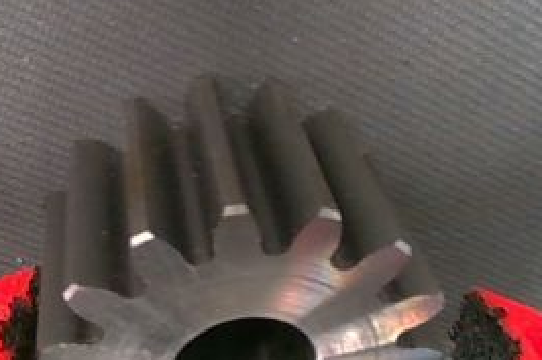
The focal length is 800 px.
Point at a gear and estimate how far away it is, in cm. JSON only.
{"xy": [241, 304], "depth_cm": 7.6}
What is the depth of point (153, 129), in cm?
8.8
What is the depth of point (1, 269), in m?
0.10
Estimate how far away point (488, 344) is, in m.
0.09
